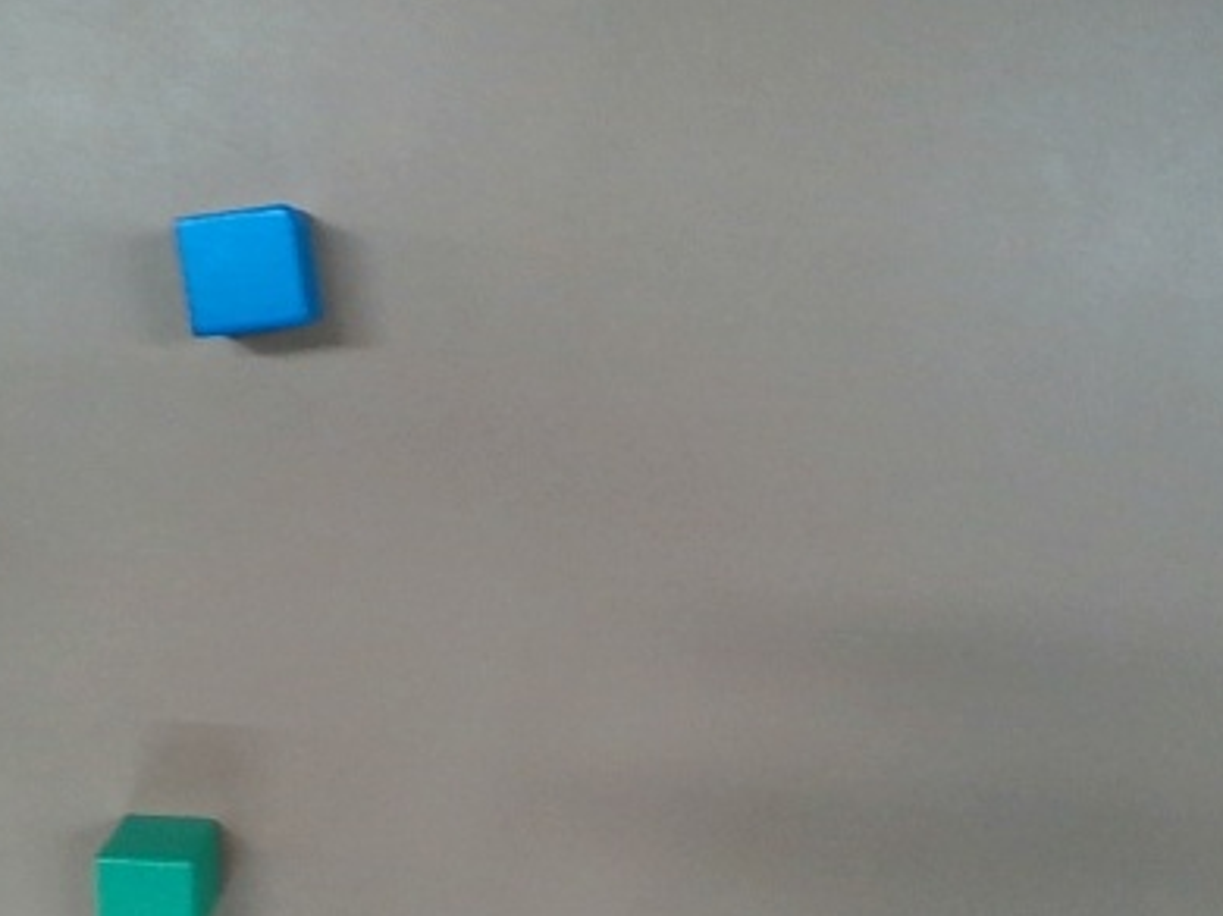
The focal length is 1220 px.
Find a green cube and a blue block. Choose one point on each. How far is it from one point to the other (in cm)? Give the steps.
Green cube: pixel (158, 870), depth: about 59.2 cm
Blue block: pixel (249, 258), depth: about 50.5 cm
Offset across the image: about 27.8 cm
Depth offset = 59.2 - 50.5 = 8.7 cm
Total distance = sqrt(offset across the image^2 + depth offset^2) = sqrt(27.8^2 + 8.7^2) = 29.1 cm
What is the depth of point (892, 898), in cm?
63.7
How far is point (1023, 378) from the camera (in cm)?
55.8
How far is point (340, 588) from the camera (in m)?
0.596
